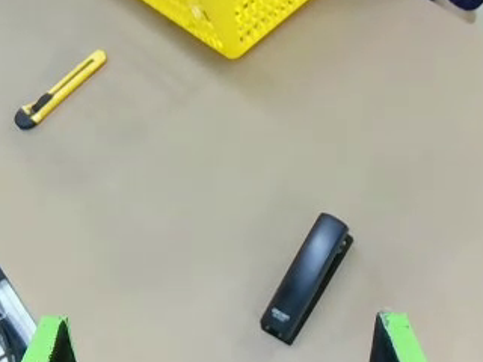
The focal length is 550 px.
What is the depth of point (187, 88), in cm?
64.5
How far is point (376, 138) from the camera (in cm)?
56.2
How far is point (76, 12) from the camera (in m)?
0.758
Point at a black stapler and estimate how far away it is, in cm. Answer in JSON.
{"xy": [325, 248], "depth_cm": 46.2}
